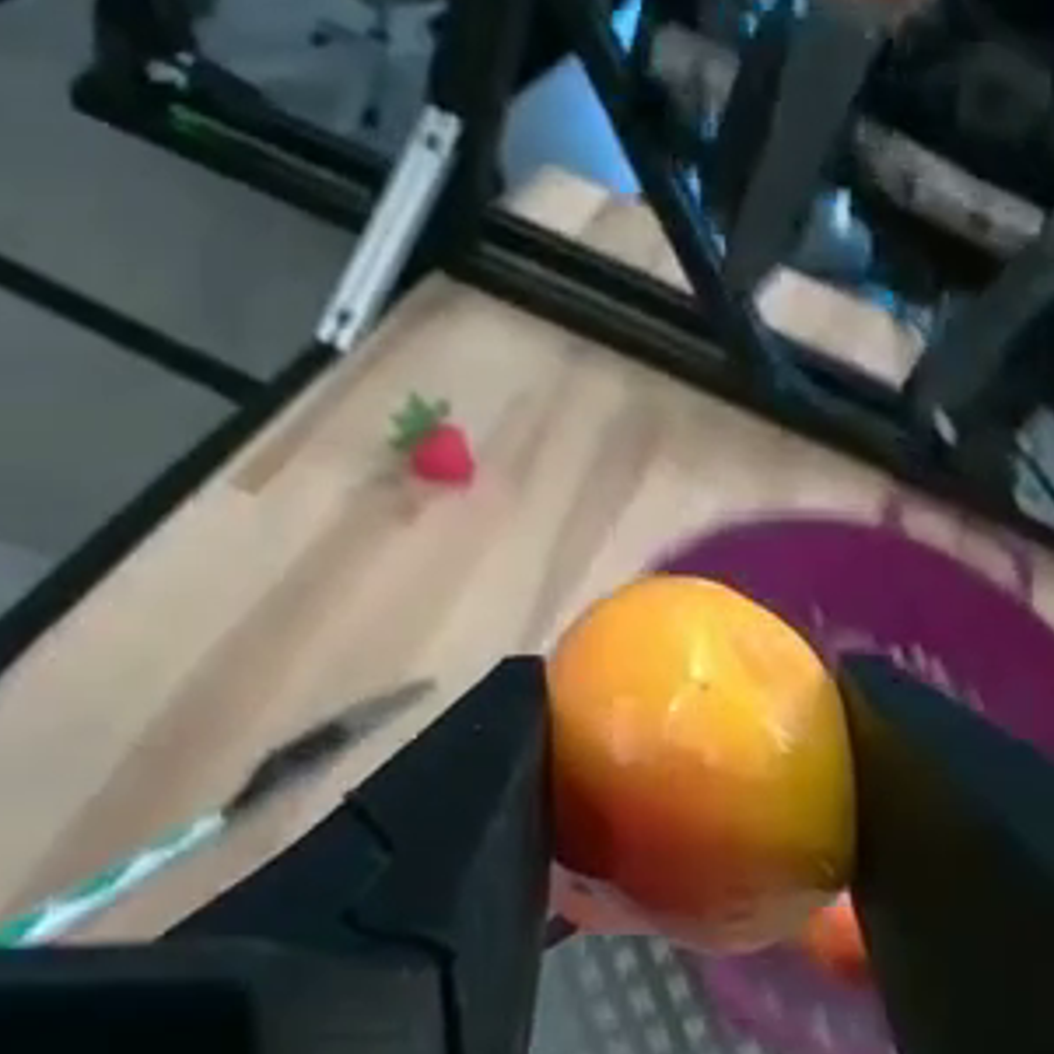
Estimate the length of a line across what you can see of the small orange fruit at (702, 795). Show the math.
True span ≈ 3.1 cm
Edge pixels: (697, 578), (707, 949)
Apparent span = √((707 − 697)² + (949 − 578)²) = 371 px
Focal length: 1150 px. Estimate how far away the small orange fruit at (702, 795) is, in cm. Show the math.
Distance = focal length × true span ÷ apparent span = 1150 × 3.1 ÷ 371 = 9.6 cm
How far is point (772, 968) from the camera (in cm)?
25.0
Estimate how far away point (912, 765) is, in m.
0.082
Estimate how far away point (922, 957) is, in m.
0.082
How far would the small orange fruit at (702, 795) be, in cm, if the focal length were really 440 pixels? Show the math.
Distance = focal length × true span ÷ apparent span = 440 × 3.1 ÷ 371 = 3.7 cm
